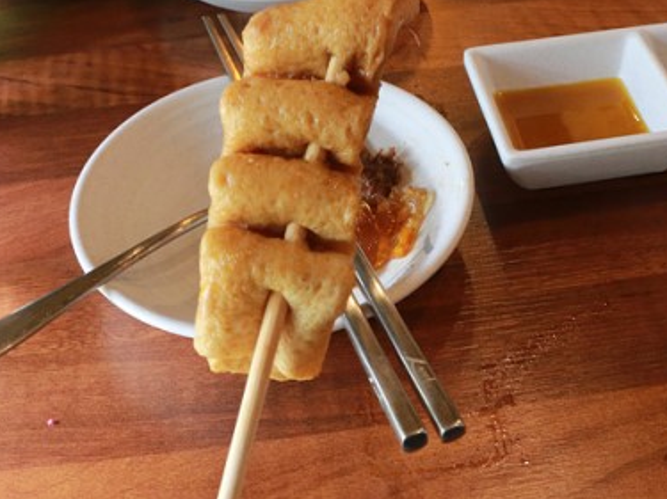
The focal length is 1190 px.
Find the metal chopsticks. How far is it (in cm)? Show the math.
Position in the image: (376, 300)
Edge pixels: (208, 16), (443, 439)
Size in pixels = sqrt((443 - 208)**2 + (439 - 16)**2) = 484 px
Physical size ~ 14.1 cm
Depth = focal length * physical size / size in pixels = 1190 * 14.1 / 484 = 34.7 cm
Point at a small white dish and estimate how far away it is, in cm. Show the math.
Position in the image: (178, 189)
Edge pixels: (68, 217), (470, 174)
Size in pixels = sqrt((470 - 68)**2 + (217 - 174)**2) = 404 px
Physical size ~ 14.4 cm
Depth = focal length * physical size / size in pixels = 1190 * 14.4 / 404 = 42.4 cm
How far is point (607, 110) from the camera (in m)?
0.467
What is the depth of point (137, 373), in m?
0.384
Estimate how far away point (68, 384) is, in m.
0.382
